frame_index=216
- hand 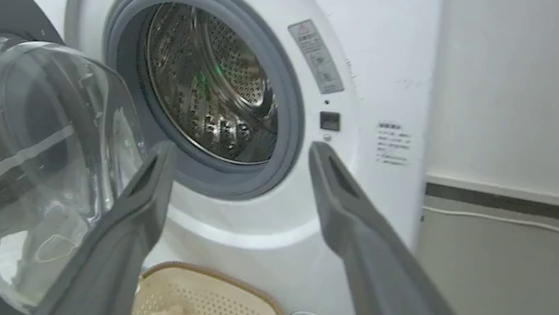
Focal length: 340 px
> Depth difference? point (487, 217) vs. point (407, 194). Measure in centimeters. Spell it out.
Fifty-four centimetres
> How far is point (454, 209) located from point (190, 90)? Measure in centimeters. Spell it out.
Seventy-three centimetres
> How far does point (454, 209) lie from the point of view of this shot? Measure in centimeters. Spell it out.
Ninety-three centimetres
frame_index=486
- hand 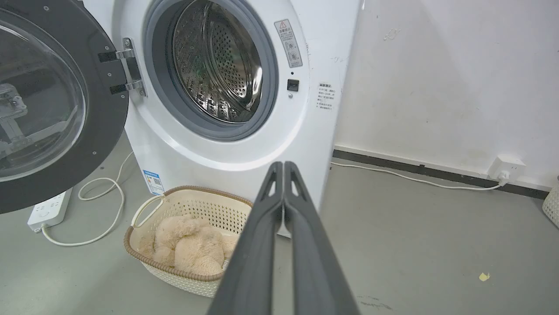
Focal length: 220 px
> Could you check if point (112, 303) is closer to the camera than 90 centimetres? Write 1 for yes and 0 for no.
1
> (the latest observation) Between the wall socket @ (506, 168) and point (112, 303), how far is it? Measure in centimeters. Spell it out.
One hundred thirty-seven centimetres
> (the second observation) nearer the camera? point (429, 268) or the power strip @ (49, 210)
Point (429, 268)
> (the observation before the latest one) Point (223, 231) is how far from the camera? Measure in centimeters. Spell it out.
Fifty-seven centimetres
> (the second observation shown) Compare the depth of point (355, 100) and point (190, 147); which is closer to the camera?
Point (190, 147)
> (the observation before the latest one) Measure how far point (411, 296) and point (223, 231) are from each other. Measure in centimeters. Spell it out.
Fifty-three centimetres
